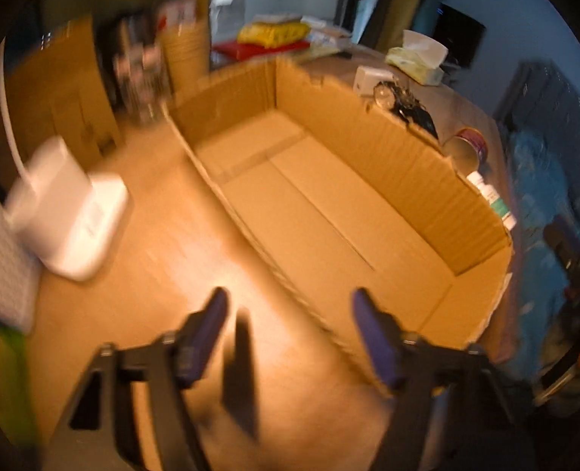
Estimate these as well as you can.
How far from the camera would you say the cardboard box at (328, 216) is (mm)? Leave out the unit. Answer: 177
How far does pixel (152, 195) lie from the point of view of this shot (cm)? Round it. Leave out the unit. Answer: 18
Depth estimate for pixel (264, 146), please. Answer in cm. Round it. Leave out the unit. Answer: 21
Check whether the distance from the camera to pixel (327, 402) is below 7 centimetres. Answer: No
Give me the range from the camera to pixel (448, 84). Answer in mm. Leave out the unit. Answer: 1096
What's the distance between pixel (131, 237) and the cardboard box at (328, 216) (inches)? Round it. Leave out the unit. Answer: 6
